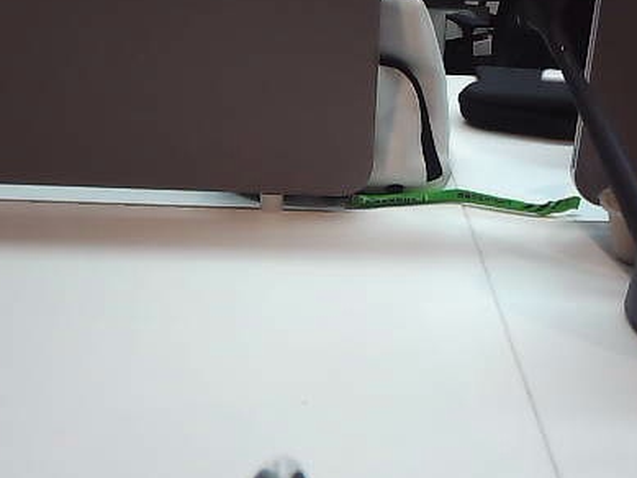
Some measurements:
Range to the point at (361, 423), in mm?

458 mm

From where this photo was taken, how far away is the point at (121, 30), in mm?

674 mm

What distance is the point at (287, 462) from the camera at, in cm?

42.7 cm

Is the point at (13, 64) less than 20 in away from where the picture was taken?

no

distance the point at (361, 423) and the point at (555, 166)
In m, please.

0.550 m

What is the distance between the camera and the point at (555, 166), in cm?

89.7 cm

